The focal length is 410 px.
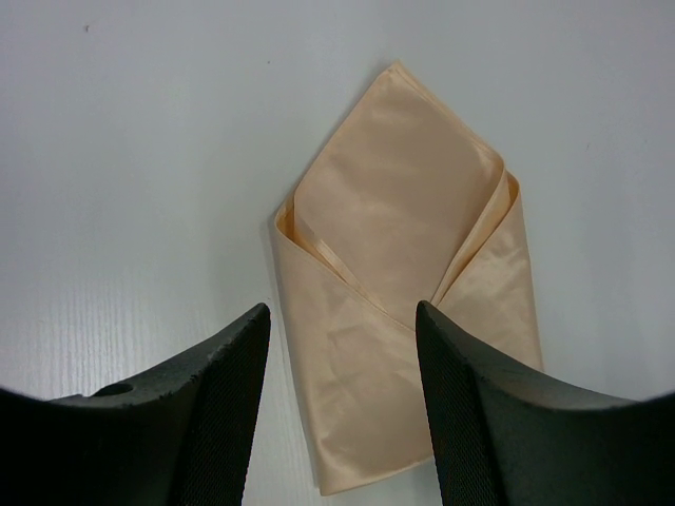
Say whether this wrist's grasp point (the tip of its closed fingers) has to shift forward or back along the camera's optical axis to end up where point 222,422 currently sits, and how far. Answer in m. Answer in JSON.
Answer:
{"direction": "back", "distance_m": 0.058}

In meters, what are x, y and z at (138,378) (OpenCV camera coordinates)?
(-0.041, 0.025, 0.083)

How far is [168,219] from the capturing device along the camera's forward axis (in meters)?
0.292

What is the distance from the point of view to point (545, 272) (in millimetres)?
424

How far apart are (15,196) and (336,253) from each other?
0.220m

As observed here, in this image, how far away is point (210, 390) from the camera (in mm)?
84

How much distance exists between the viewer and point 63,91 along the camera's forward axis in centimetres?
27.3

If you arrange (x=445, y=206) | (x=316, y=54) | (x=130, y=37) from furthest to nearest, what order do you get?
(x=445, y=206) > (x=316, y=54) > (x=130, y=37)

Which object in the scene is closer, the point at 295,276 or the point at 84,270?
the point at 84,270

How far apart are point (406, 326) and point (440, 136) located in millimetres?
176

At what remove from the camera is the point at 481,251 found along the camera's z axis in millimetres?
381

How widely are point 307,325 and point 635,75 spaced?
50.7 centimetres

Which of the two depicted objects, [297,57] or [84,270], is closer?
[84,270]

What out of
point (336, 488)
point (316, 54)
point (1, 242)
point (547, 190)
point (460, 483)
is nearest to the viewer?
point (460, 483)

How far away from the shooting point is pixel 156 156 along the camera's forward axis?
291mm

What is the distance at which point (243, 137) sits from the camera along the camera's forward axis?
0.315m

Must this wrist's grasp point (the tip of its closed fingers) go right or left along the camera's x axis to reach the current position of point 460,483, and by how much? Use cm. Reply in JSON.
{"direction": "right", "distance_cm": 2.8}

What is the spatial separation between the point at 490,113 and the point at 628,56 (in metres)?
0.241

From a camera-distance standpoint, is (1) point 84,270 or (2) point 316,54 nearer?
(1) point 84,270

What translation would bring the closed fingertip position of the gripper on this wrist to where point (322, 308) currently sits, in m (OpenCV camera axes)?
(-0.015, 0.023, 0.176)

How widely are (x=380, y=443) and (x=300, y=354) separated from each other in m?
0.102

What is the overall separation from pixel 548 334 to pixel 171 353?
0.356m

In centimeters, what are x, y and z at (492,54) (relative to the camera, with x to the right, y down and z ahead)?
(15.1, -20.4, 41.6)

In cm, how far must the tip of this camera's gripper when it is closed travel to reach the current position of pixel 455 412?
6.3

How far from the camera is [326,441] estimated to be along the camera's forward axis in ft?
1.051

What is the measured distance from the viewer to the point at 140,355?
27.9 centimetres

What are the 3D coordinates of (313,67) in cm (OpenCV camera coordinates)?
(-2.5, -15.5, 34.1)
